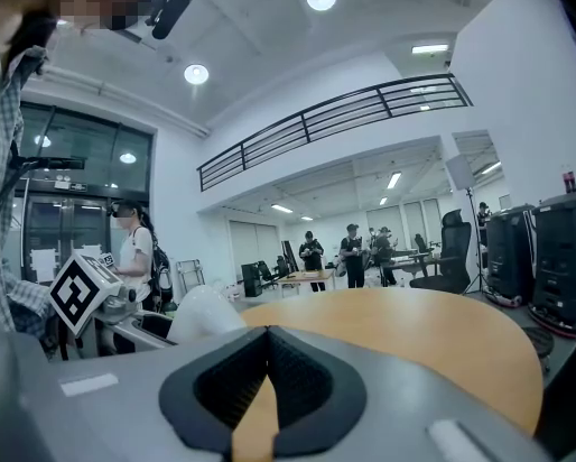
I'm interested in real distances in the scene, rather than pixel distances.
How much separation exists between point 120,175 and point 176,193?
4.139ft

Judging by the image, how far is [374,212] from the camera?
17.678 ft

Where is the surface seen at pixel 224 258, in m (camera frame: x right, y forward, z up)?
(-1.700, 4.334, -0.731)

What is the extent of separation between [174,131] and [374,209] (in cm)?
619.1

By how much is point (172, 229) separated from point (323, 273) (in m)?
3.254

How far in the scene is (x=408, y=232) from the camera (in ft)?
16.304

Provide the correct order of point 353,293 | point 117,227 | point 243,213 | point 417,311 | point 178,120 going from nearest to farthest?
point 417,311 → point 353,293 → point 117,227 → point 178,120 → point 243,213

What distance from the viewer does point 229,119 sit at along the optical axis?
3.607m

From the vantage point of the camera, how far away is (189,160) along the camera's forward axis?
3.707m

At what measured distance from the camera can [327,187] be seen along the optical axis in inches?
155.59

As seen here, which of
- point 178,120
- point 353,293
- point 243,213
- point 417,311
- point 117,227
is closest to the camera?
point 417,311

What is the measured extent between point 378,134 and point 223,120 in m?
3.483

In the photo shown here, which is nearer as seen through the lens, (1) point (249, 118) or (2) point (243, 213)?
(1) point (249, 118)

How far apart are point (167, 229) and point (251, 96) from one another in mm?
3423

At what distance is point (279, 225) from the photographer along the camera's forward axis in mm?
6379

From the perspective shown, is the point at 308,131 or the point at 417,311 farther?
the point at 308,131

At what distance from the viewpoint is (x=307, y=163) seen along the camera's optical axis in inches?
103.85

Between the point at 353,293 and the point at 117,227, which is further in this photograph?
the point at 117,227

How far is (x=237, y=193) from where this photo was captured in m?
3.207

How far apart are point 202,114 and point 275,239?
4.715 m

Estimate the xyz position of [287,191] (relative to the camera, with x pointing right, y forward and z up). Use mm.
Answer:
(-6, 3859, 909)

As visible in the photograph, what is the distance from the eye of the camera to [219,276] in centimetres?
403.2

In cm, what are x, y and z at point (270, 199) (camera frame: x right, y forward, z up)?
(-42.9, 424.2, 80.8)
